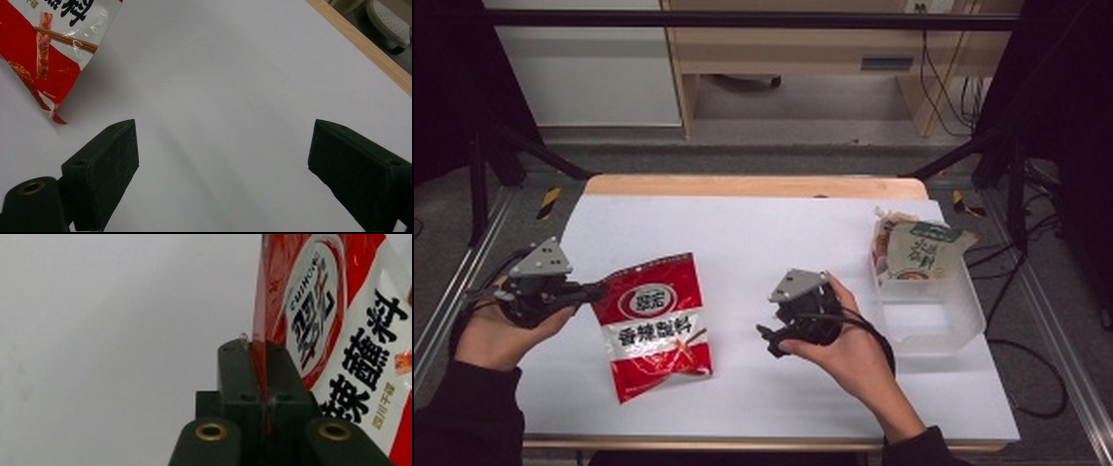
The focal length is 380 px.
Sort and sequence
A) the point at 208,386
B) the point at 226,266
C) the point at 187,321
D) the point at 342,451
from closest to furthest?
1. the point at 342,451
2. the point at 208,386
3. the point at 187,321
4. the point at 226,266

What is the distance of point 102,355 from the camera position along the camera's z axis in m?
0.297

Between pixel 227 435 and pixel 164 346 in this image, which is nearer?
pixel 227 435

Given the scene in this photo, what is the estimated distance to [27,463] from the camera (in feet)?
0.864

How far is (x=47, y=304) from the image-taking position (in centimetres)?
32.7

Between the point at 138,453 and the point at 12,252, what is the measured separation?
0.780 ft

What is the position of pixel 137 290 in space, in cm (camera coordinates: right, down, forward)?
(-5.9, -5.1, 32.3)

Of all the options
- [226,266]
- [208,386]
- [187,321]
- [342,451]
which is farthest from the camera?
[226,266]

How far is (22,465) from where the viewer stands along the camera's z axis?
0.263 metres

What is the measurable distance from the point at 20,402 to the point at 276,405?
0.851 ft

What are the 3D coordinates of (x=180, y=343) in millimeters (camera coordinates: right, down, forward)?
(-20, -5, 294)

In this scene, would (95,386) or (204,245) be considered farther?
(204,245)

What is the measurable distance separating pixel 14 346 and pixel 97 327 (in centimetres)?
6.9

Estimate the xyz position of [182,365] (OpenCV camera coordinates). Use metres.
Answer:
(-0.018, 0.012, 0.285)

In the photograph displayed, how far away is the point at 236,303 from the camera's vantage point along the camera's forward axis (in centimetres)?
30.6

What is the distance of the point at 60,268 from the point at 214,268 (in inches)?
5.55

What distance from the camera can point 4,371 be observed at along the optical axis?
11.83 inches

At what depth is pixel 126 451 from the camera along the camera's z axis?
0.259 meters

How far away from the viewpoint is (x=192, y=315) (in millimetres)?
305

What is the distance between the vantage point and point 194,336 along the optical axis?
0.296 meters

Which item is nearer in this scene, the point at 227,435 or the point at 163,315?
the point at 227,435

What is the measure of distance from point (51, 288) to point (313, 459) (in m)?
0.317

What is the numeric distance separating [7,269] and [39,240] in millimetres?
41
